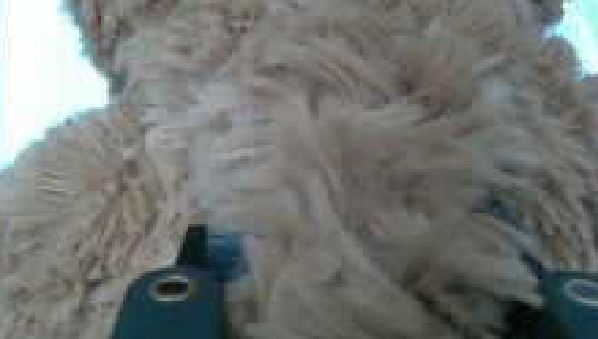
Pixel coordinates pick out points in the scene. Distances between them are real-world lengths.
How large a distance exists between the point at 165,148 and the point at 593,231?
0.071 m

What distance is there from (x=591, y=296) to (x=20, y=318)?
0.292 ft

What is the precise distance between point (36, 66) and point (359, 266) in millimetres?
193

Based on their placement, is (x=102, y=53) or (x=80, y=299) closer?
(x=80, y=299)

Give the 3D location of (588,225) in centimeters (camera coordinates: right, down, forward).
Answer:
(4.5, 0.9, 9.3)

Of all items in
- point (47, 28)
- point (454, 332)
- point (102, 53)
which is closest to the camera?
point (454, 332)

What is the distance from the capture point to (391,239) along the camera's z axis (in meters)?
0.078

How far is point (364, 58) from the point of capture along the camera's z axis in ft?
0.291

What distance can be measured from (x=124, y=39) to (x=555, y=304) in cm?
9.1

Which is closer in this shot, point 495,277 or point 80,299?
point 495,277

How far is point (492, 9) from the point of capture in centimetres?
9.0

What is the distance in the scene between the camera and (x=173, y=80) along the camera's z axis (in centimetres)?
10.1

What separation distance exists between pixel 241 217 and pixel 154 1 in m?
0.048

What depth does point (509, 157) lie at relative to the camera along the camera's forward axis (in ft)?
0.279

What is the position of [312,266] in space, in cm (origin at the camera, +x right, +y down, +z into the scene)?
(0.2, 1.2, 7.7)

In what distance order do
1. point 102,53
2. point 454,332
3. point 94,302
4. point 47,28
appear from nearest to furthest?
point 454,332 → point 94,302 → point 102,53 → point 47,28

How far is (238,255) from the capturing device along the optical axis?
0.081m

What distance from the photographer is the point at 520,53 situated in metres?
0.091

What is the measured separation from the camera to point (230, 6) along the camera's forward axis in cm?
9.5

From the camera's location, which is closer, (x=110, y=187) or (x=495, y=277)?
(x=495, y=277)

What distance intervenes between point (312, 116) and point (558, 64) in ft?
0.138

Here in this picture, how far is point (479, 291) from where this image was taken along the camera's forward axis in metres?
0.074

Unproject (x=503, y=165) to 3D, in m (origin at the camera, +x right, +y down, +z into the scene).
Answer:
(0.029, -0.001, 0.084)
